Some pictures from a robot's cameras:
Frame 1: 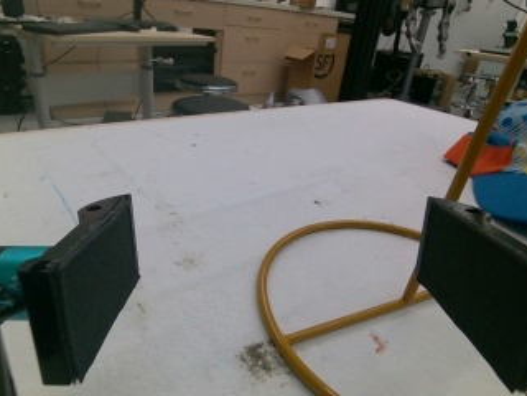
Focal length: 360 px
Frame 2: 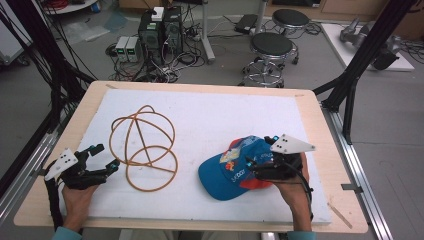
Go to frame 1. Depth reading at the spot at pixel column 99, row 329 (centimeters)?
It's 7.4 cm away.
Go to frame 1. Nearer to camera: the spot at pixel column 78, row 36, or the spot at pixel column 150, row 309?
Closer: the spot at pixel column 150, row 309
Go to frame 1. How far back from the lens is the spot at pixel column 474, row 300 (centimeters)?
8.6 cm or so.
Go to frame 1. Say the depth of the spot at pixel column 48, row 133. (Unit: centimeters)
The camera is 36.6 cm from the spot at pixel column 48, row 133.
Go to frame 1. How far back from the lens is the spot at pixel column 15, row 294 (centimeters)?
Looks like 6.6 cm.
